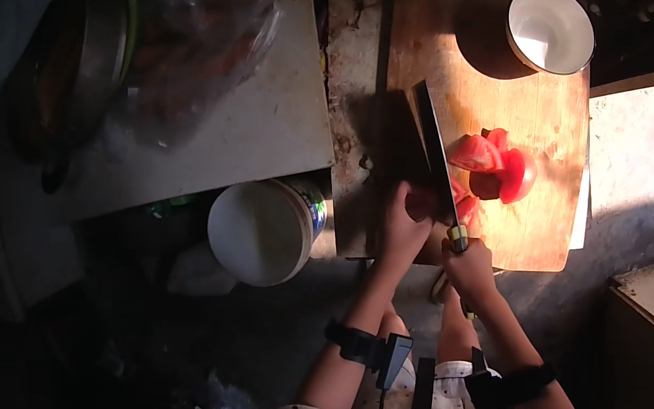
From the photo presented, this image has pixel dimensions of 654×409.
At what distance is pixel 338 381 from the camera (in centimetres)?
32.5

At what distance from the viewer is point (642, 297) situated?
0.853 meters

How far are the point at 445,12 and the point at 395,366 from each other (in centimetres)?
49.7

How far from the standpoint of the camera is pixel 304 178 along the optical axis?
3.794ft

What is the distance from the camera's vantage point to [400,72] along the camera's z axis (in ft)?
1.461

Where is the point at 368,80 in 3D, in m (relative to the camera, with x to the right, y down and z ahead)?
(0.060, -0.191, 0.477)

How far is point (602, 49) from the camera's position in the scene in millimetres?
896

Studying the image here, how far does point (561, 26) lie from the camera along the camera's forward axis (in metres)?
0.345

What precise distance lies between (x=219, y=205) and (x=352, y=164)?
66.6 centimetres

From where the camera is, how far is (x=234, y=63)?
1.295ft

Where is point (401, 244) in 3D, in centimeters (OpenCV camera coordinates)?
(9.1, 5.0, 39.4)

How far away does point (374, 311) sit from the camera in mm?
361

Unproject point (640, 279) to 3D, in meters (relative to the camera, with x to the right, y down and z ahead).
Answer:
(1.440, 0.369, 0.979)

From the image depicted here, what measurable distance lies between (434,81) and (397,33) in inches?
3.66

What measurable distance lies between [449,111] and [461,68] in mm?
71

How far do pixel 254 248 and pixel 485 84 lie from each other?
907 mm

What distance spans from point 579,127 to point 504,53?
178mm

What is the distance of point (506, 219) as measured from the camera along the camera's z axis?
1.521 ft

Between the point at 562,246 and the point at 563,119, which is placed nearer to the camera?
the point at 563,119
